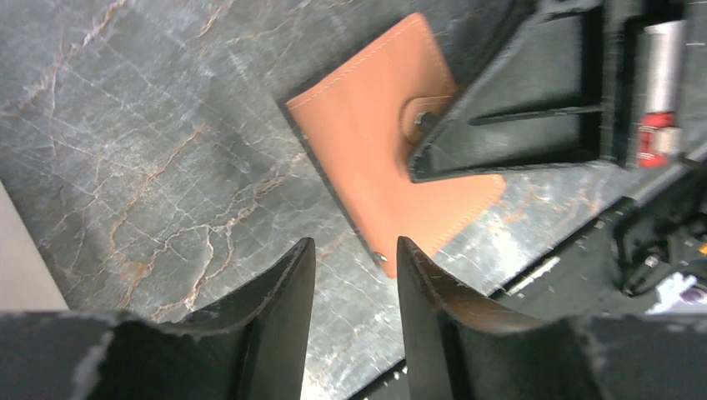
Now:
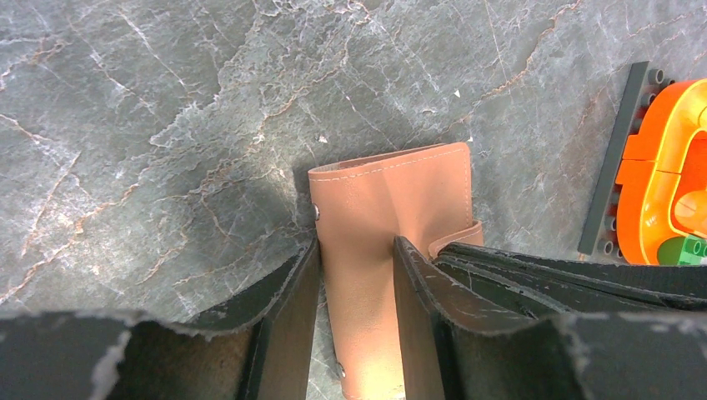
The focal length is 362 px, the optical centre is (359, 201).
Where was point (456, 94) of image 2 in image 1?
out of view
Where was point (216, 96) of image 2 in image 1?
out of view
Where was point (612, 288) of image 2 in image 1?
moved
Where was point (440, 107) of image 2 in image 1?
out of view
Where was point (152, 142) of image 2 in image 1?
out of view
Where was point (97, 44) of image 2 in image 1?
out of view
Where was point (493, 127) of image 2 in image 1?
out of view
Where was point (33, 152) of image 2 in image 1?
out of view
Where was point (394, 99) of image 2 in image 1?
out of view
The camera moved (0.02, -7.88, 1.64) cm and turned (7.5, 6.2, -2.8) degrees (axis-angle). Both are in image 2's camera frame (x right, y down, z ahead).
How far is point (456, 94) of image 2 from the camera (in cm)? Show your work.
Match in image 1: out of view, so can't triangulate
Depth by eye ≈ 17.3 cm
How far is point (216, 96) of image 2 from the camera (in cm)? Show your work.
Match in image 1: out of view, so can't triangulate
Depth by eye ≈ 12.7 cm
